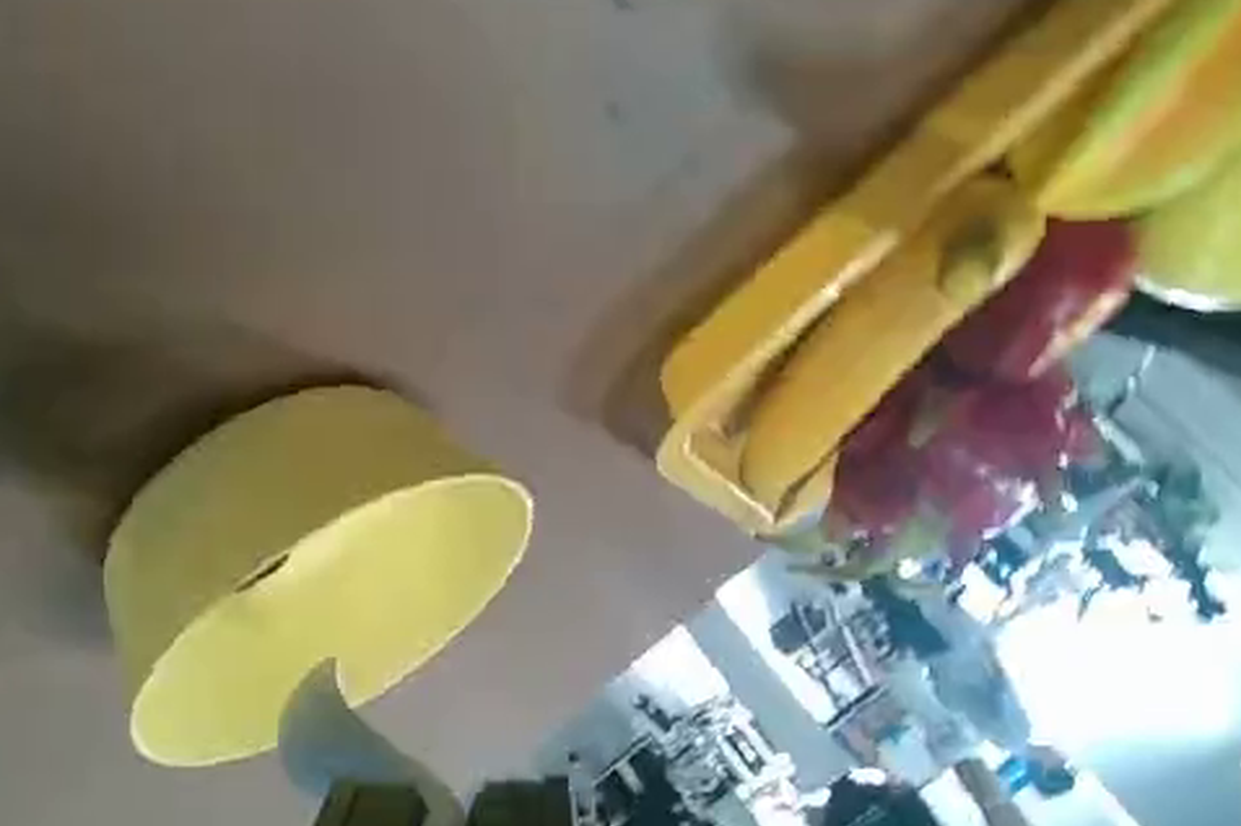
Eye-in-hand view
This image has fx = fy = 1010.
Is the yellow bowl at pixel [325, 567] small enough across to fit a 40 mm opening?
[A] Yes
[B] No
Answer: B
